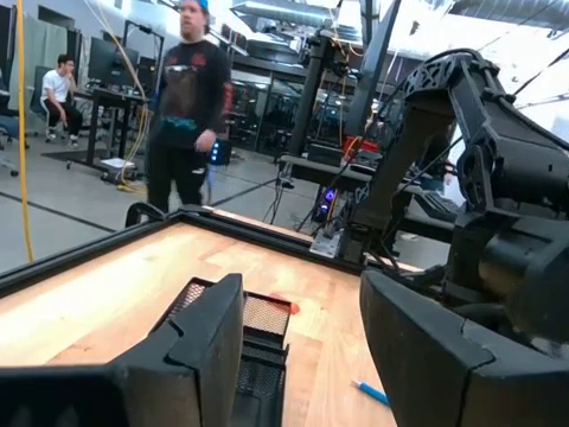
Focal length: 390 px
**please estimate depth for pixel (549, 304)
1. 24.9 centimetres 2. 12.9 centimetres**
1

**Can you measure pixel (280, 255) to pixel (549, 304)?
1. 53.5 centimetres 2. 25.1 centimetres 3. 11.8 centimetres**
1

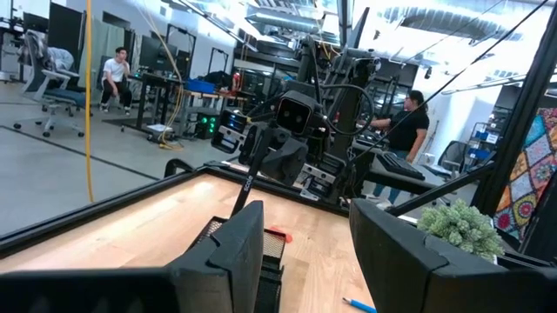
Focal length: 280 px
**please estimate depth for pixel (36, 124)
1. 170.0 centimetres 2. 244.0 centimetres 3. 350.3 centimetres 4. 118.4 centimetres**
3

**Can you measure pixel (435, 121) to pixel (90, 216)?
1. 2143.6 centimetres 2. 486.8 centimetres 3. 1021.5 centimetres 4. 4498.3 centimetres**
2

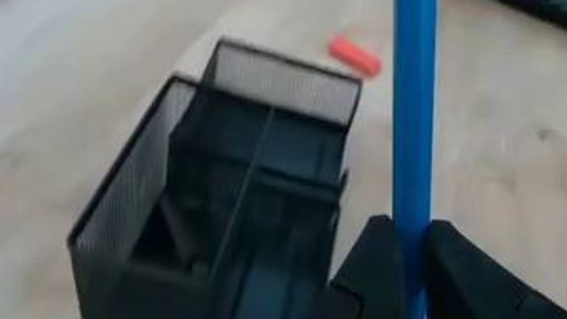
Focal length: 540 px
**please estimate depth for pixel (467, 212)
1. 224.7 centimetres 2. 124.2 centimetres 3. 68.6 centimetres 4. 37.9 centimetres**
4

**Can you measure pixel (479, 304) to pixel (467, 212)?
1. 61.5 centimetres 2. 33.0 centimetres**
2

